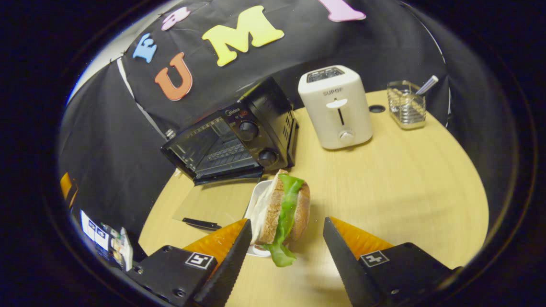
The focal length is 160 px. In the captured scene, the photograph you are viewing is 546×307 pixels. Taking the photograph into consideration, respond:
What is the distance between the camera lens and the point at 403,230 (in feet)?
0.414

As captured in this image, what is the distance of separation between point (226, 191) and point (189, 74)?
0.733 meters

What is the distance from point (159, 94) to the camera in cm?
74.2

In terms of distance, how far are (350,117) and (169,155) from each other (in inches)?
18.42

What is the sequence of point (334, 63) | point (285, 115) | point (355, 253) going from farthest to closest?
point (334, 63) → point (285, 115) → point (355, 253)

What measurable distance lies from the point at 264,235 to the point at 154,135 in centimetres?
94.8

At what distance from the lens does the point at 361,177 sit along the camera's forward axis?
0.236 meters

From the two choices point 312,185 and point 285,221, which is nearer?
point 285,221

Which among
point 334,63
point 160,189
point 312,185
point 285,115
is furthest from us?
point 160,189

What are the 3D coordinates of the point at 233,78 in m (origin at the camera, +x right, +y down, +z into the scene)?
(-0.192, -0.403, 0.633)

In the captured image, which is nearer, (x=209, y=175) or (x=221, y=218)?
(x=221, y=218)

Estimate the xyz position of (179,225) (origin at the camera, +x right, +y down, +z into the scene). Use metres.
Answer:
(-0.307, 0.256, 0.378)

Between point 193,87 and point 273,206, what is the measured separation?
0.847 meters

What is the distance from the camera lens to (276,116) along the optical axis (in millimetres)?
328

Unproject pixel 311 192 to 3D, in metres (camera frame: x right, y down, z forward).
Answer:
(0.070, 0.081, 0.270)

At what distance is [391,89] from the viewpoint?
244 millimetres

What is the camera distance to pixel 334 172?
0.279 metres

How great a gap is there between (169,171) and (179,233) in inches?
23.52

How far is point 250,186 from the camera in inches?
14.14

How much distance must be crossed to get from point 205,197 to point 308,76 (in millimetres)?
460

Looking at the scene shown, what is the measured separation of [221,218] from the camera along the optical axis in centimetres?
31.1

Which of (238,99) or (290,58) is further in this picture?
(290,58)

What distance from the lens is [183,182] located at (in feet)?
2.022
